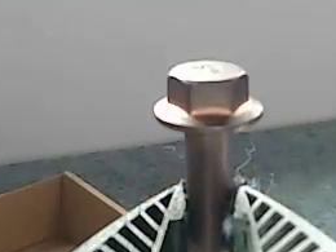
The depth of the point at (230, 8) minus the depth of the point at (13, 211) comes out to 140 millimeters.
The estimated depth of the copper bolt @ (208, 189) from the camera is 118 millimeters.
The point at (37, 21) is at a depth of 476 millimeters.
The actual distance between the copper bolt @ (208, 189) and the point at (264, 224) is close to 14 millimeters.
